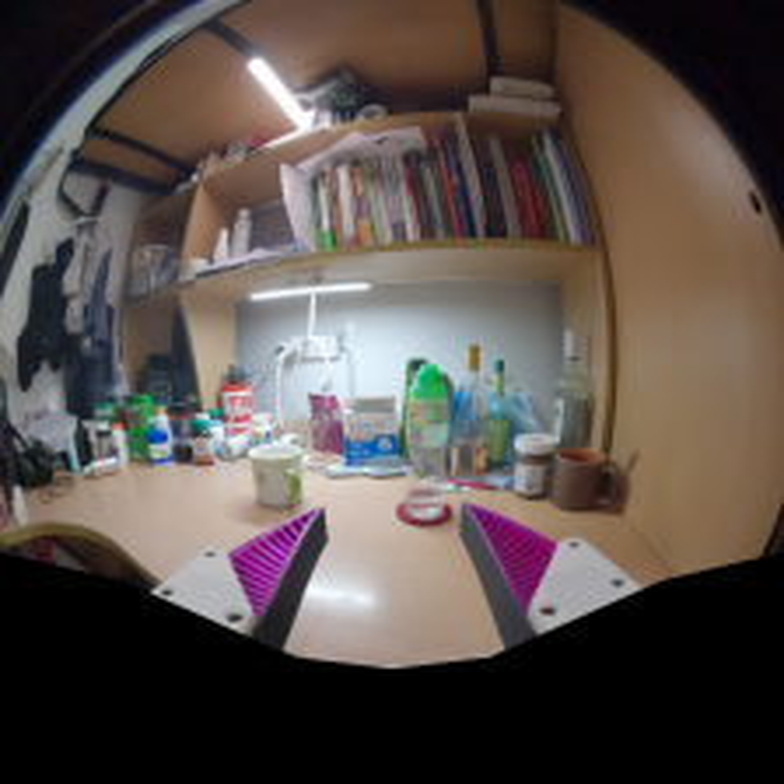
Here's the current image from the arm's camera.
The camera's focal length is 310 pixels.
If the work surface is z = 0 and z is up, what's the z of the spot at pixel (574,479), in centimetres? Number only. 6
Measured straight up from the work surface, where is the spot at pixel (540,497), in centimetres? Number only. 0
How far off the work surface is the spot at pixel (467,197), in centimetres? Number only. 56
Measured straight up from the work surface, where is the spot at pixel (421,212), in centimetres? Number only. 54
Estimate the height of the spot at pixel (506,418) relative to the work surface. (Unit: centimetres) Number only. 12
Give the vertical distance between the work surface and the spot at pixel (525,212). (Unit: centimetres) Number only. 55
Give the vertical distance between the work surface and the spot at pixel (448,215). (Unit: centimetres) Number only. 53
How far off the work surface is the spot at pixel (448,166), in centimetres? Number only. 65
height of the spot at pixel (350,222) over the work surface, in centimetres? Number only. 53
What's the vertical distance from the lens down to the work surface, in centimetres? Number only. 24
